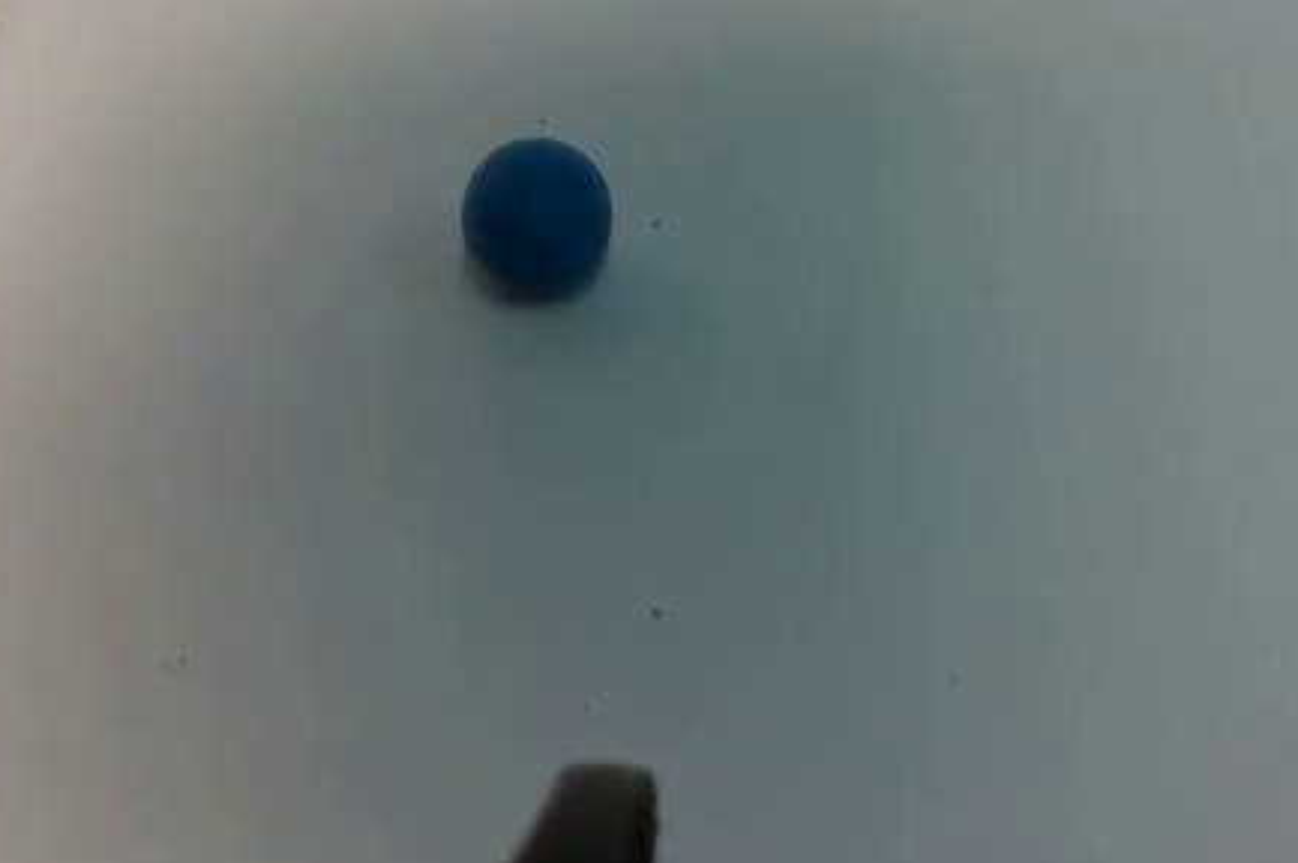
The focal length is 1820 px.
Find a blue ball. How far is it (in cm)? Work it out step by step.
Position in the image: (538, 214)
Endpoints: (536, 139), (536, 301)
Apparent size = 301 − 139 = 162 px
Real size ≈ 4.6 cm
Distance = focal length × real size ÷ apparent size = 1820 × 4.6 ÷ 162 = 51.7 cm
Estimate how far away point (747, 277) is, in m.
0.530
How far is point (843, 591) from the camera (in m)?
0.455
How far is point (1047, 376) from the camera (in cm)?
50.0
